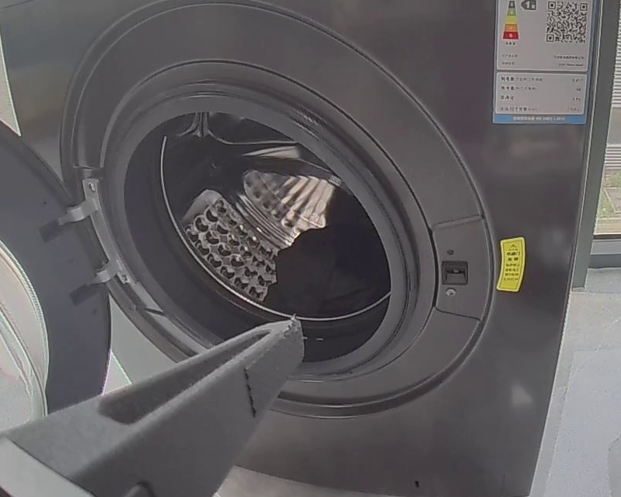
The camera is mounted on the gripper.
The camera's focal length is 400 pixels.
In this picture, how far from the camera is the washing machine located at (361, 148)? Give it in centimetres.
30 centimetres
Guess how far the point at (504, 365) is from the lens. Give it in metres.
0.37 metres
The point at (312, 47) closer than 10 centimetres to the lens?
nope
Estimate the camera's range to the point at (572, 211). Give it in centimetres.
26 centimetres
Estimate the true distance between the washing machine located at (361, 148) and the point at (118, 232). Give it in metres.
0.31 metres
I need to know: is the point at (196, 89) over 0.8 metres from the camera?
nope
